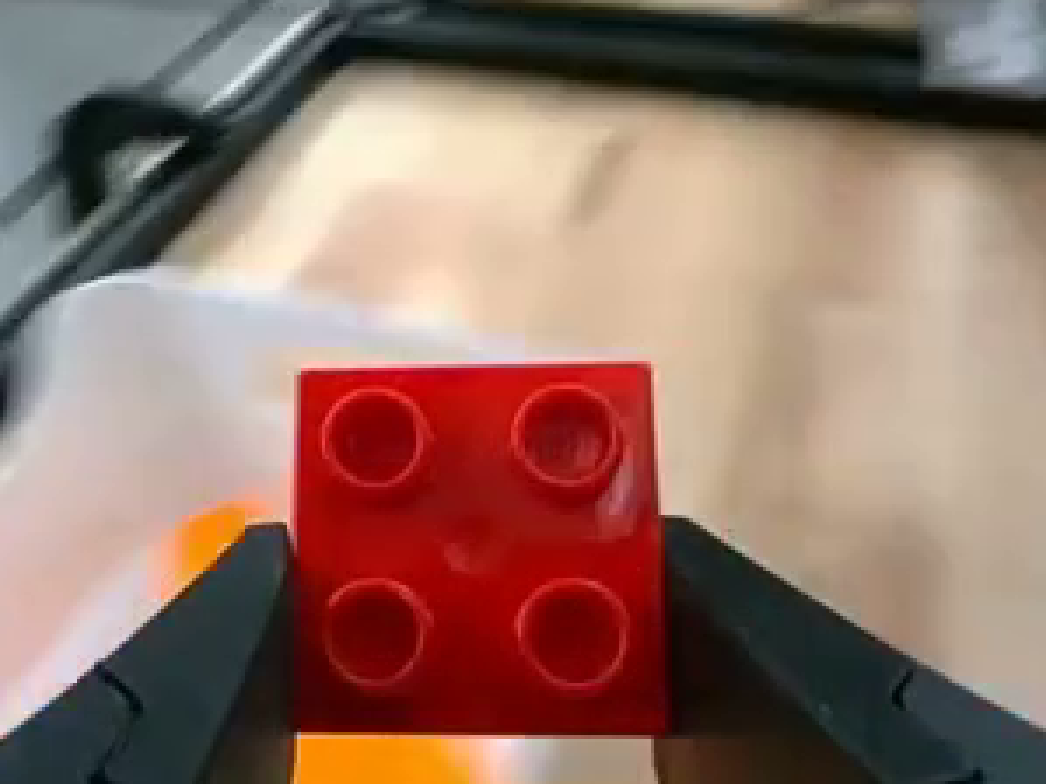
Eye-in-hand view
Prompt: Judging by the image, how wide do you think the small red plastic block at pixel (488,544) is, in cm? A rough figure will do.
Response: 3 cm

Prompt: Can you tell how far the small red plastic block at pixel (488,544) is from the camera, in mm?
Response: 94 mm

